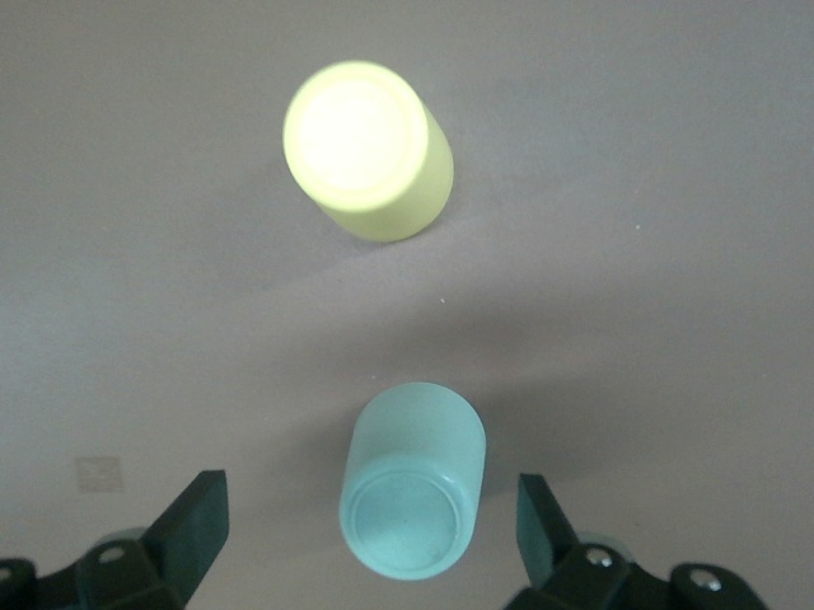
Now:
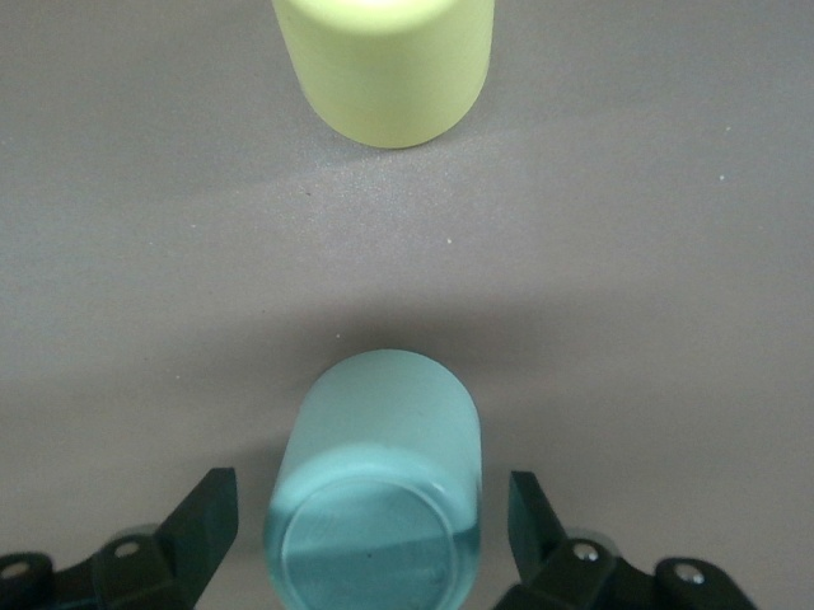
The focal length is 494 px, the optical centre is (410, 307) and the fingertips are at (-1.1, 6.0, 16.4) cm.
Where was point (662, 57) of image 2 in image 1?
[578, 149]
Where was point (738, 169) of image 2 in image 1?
[648, 219]
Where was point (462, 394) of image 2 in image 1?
[467, 410]
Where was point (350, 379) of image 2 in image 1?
[384, 407]
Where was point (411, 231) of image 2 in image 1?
[414, 296]
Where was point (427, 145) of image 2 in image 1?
[418, 235]
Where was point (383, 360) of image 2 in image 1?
[406, 391]
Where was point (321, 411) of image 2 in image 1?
[366, 432]
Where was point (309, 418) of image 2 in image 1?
[360, 437]
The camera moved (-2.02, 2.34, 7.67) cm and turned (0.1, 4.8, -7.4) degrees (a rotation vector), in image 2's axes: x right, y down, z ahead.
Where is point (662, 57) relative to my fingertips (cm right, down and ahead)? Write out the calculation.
Match in image 1: (578, 149)
Lens distortion: small
With the camera's turn undone = (578, 149) rotated by (-0.1, -4.8, 7.4) degrees = (551, 174)
Disparity in y = 174 - 57 = 117 px
Pixels from centre = 174 - 307 = -133 px
Depth = (focal length * move down - pixels from centre * move ahead) / disparity = (494 * 2.34 - (-133) * 7.67) / 117 = (1155.96 - (-1020.11)) / 117 = 2176.07 / 117 = 18.6 cm
Right of the camera = (x - centre x) * depth / focal length = (662 - 410) * 18.6 / 494 = 9.5 cm
Down from the camera = (y - centre y) * depth / focal length = (57 - 307) * 18.6 / 494 = -9.4 cm
Offset = (right, down, depth) - fingertips = (9.5, -9.4, 18.6) - (-1.1, 6.0, 16.4) = (10.6, -15.4, 2.2) cm
Would closing now pinch that exact spot? no
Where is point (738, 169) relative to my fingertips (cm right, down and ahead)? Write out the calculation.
Match in image 1: (648, 219)
Lens distortion: small
With the camera's turn undone = (648, 219) rotated by (-0.1, -4.8, 7.4) degrees = (608, 251)
Disparity in x = 608 - 738 = -130 px
Pixels from centre = 608 - 410 = 198 px
Depth = (focal length * move right - pixels from centre * move ahead) / disparity = (494 * (-2.02) - 198 * 7.67) / (-130) = (-997.88 - 1518.66) / (-130) = -2516.54 / (-130) = 19.4 cm
Right of the camera ≈ 13.1 cm
Down from the camera ≈ -5.5 cm
Offset = (right, down, depth) - fingertips = (13.1, -5.5, 19.4) - (-1.1, 6.0, 16.4) = (14.2, -11.5, 3.0) cm
Would closing now pinch that exact spot? no
